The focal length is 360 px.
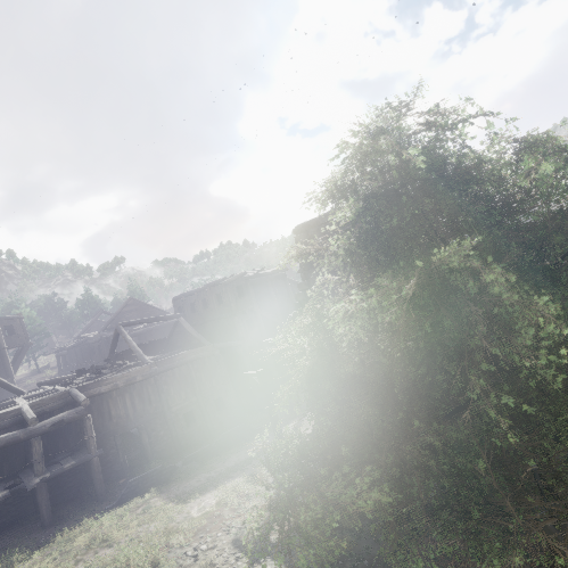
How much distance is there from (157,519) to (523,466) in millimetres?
14702

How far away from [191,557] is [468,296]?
13176mm

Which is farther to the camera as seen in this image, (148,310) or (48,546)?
(148,310)

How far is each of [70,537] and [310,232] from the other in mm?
16045

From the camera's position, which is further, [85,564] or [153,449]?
[153,449]

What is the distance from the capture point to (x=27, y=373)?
164 feet

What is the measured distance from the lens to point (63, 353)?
134ft

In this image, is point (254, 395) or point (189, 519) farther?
point (254, 395)

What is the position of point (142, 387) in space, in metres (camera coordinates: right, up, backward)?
(-8.86, -6.51, -22.73)

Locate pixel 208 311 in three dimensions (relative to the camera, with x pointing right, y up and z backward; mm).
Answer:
(-6463, -2376, -31084)

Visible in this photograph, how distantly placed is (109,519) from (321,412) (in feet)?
32.1

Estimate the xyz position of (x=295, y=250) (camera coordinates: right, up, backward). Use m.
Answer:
(0.25, 0.73, -8.20)

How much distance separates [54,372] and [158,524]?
1653 inches

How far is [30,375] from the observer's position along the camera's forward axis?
49.0 metres

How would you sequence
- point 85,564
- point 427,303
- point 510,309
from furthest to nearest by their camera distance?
point 85,564 → point 427,303 → point 510,309

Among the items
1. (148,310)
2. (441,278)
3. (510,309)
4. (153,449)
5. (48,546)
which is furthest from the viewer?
(148,310)

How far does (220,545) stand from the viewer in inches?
498

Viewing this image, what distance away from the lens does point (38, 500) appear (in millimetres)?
16545

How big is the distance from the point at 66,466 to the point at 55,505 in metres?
2.92

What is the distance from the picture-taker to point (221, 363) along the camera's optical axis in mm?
26486

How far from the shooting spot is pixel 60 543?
14.6 metres

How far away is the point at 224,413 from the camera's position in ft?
84.7

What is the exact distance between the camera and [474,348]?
4.10 metres
